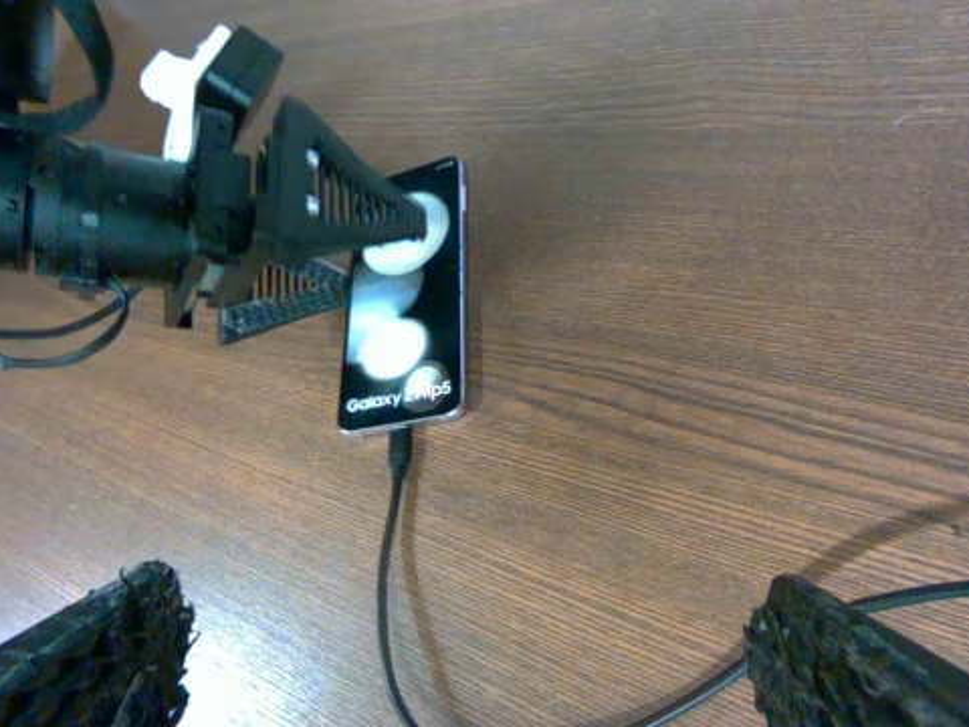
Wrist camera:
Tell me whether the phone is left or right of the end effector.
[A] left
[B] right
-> [A] left
